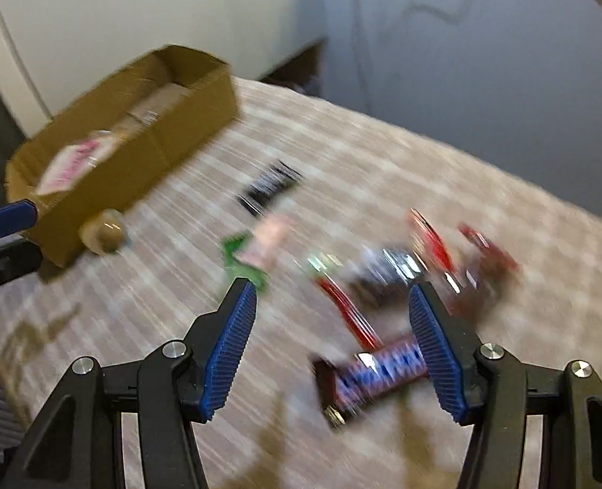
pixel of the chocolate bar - (370, 371)
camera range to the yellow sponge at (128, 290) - not visible
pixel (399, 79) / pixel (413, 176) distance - 53 cm
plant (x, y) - plant not visible
